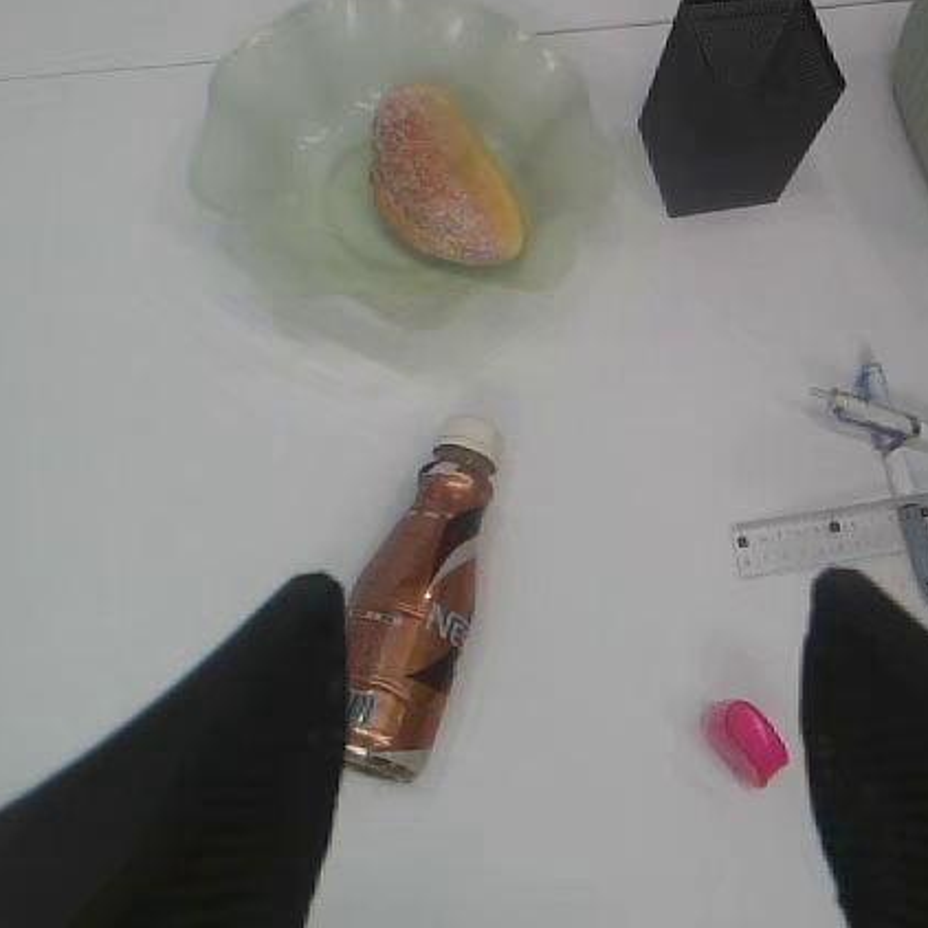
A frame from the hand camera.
Could you tell me the width of the bottle?
Options: 5.1 cm | 11.9 cm | 18.2 cm | 7.8 cm
5.1 cm
Could you tell me the width of the bread?
Options: 4.1 cm | 6.6 cm
6.6 cm
How far is the plate from me, looking through this camera?
Options: 126.5 cm | 60.1 cm
60.1 cm
Need the bread's length.
Options: 20.9 cm | 10.6 cm
10.6 cm
